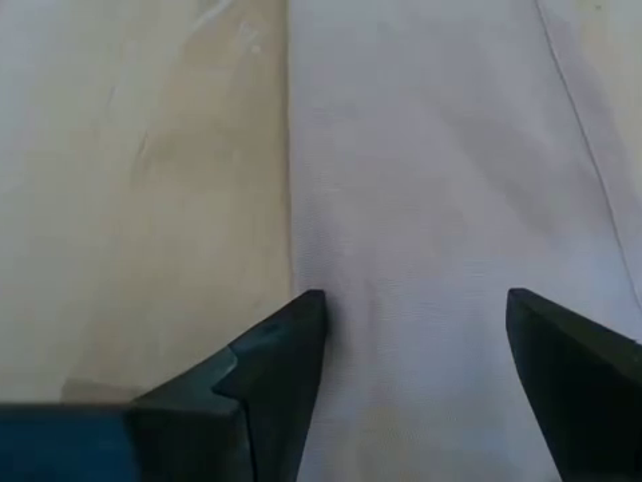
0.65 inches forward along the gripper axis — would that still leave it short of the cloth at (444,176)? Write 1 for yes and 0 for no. 1
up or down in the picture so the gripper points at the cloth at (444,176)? up
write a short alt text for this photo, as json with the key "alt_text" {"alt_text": "dark gripper fingers over a pale cloth lying on a light tan surface"}
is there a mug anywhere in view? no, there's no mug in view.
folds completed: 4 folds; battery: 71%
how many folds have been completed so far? 4 folds have been completed.
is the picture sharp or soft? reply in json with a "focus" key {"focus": "soft"}
